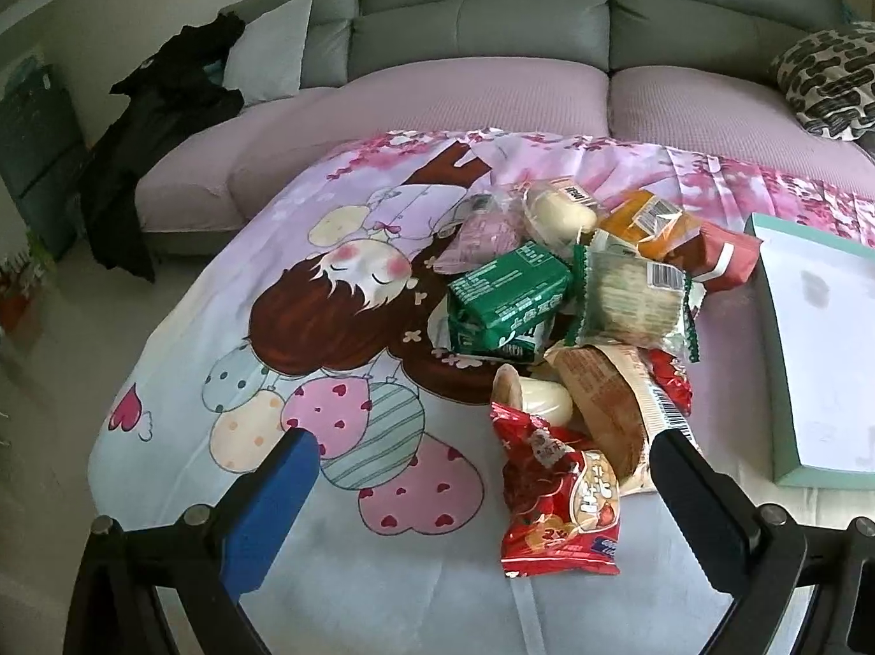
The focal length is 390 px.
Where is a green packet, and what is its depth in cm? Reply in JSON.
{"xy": [506, 302], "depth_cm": 21.4}
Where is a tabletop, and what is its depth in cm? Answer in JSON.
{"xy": [389, 613], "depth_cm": 14.9}
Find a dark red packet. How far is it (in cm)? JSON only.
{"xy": [719, 258], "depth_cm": 20.3}
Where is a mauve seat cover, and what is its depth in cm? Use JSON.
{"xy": [484, 86], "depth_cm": 65.7}
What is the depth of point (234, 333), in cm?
27.7
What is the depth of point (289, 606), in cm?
14.8
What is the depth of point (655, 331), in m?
0.196
